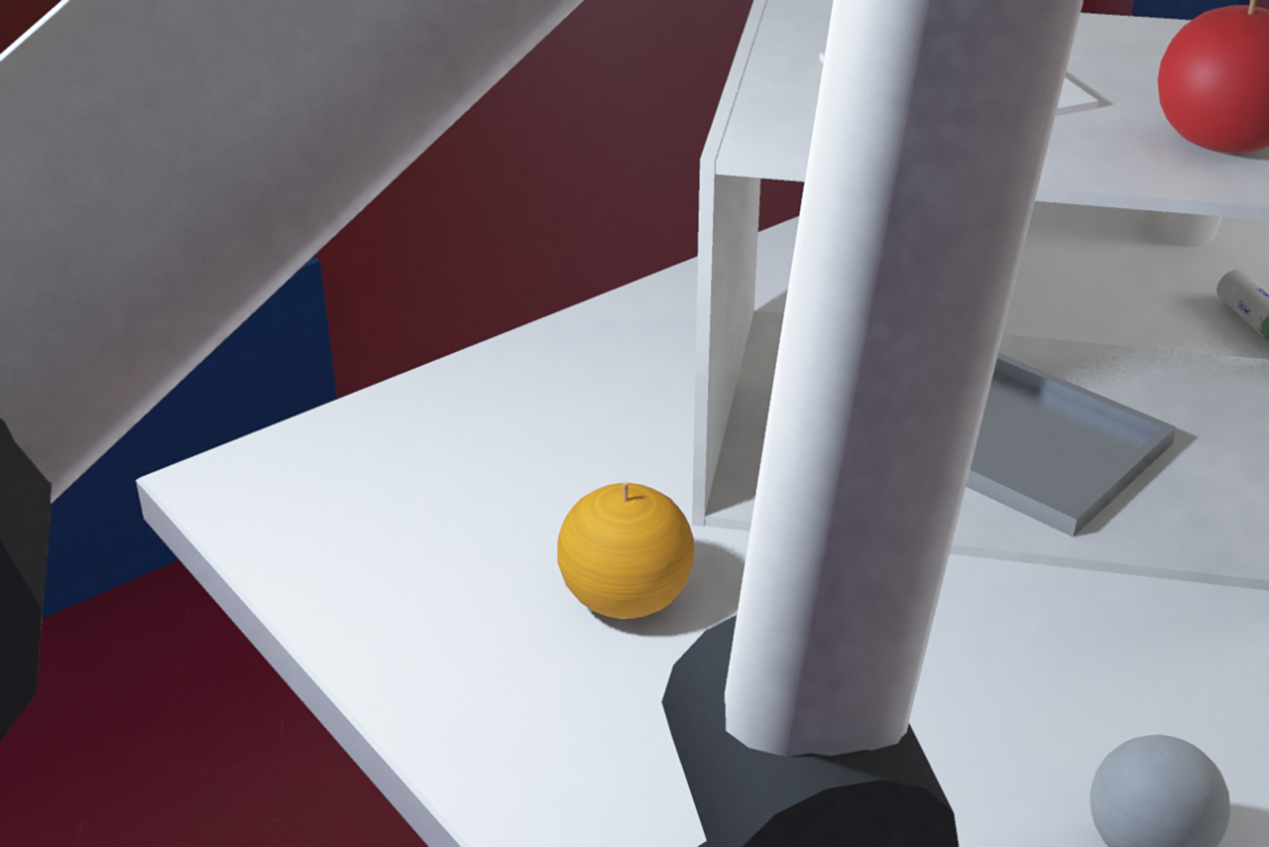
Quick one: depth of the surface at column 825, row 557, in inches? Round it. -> 20 inches
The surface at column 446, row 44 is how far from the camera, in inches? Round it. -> 12 inches
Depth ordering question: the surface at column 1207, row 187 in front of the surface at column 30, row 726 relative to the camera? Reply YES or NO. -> YES
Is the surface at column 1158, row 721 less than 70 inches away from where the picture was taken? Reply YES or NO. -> YES
